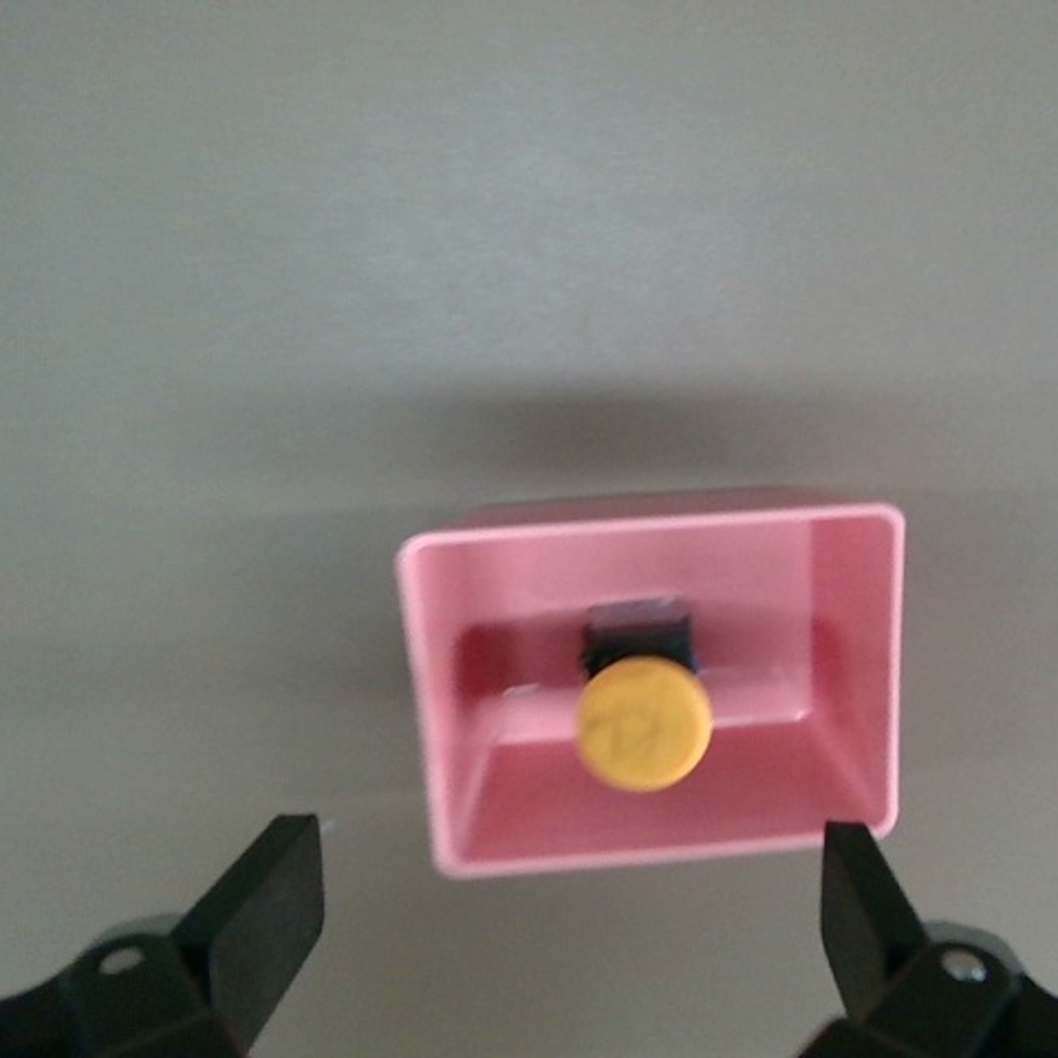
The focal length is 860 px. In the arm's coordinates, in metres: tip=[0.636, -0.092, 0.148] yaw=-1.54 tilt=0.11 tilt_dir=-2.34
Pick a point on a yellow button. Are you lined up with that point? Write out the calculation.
Yellow button: pixel (642, 715)
Spot straight below the gripper: (571, 614)
Error right in the image ≈ 0.019 m
Error up in the image ≈ -0.007 m
Image right, in the arm's axes = (cos(yaw), sin(yaw)) = (cos(-1.54), sin(-1.54)) = (0.031, -1.000)
Image up, in the arm's axes = (-sin(yaw), cos(yaw)) = (1.000, 0.031)
Move = error right × image right + error up × image up = 0.019 × (0.031, -1.000) + (-0.007) × (1.000, 0.031) = (-0.006, -0.019) m
Goal = tip + move = (0.636, -0.092) + (-0.006, -0.019) = (0.630, -0.111) m
Length of the move = √((-0.006)² + (-0.019)²) = 0.01992 m
Lined up (within 0.02 m)? 0.01992 < 0.02, so yes
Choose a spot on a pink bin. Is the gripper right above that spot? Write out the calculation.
Pink bin: pixel (785, 574)
Spot straight below the gripper: (571, 614)
Error right in the image ≈ 0.079 m
Error up in the image ≈ 0.013 m
Image right, in the arm's axes = (cos(yaw), sin(yaw)) = (cos(-1.54), sin(-1.54)) = (0.031, -1.000)
Image up, in the arm's axes = (-sin(yaw), cos(yaw)) = (1.000, 0.031)
Move = error right × image right + error up × image up = 0.079 × (0.031, -1.000) + 0.013 × (1.000, 0.031) = (0.015, -0.079) m
Goal = tip + move = (0.636, -0.092) + (0.015, -0.079) = (0.651, -0.171) m
Length of the move = √(0.015² + (-0.079)²) = 0.080 m
Lined up (within 0.02 m)? 0.080 ≥ 0.02, so no
